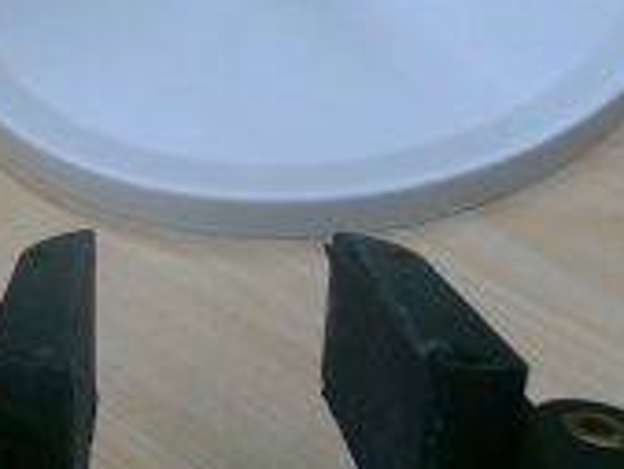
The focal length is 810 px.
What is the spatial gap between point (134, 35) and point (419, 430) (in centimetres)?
16.4

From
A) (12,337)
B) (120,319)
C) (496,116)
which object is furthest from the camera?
(496,116)

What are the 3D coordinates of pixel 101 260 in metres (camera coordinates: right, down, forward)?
(-0.048, 0.006, 0.179)

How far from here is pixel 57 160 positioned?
18.4 centimetres

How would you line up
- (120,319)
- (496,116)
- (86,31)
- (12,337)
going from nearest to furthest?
(12,337)
(120,319)
(496,116)
(86,31)

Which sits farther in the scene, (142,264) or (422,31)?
(422,31)

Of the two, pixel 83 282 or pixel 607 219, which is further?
pixel 607 219

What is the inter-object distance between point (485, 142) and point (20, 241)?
0.11m

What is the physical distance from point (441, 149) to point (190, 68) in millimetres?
66

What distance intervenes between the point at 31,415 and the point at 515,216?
0.14 m

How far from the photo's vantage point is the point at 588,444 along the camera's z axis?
7.1cm

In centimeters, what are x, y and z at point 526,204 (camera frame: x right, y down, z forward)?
(4.6, -0.6, 19.1)

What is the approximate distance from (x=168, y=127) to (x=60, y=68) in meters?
0.04

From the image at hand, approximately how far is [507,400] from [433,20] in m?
0.15

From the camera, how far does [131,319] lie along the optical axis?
170 millimetres

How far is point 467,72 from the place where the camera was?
0.20 meters

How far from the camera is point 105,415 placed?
0.16m

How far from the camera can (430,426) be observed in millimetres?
75

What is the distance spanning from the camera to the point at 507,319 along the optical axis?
0.17 m

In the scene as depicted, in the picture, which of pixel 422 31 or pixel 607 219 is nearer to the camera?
pixel 607 219

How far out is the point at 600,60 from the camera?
202 millimetres

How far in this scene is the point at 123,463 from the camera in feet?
0.49

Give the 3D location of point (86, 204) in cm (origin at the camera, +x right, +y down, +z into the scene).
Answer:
(-5.4, -0.7, 18.9)
